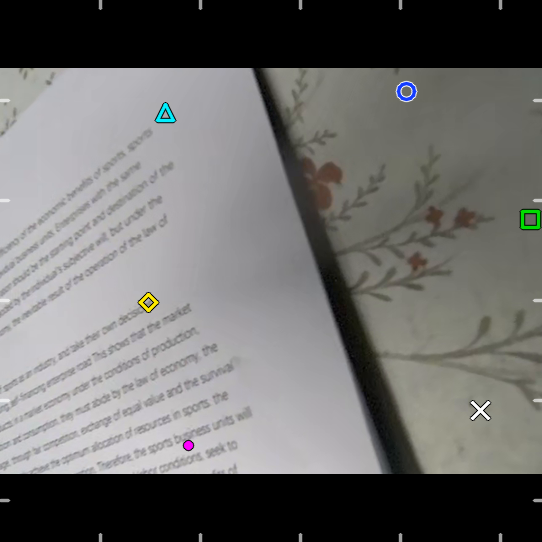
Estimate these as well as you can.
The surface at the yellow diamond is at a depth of 17.6 centimetres.
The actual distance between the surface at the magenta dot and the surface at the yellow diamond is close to 4.3 centimetres.
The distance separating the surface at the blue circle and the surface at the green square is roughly 3.9 centimetres.
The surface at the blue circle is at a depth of 13.8 centimetres.
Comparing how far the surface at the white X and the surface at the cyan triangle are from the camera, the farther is the surface at the cyan triangle.
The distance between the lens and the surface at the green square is 12.4 centimetres.
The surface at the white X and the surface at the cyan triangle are 11.8 centimetres apart.
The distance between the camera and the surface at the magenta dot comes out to 16.6 centimetres.
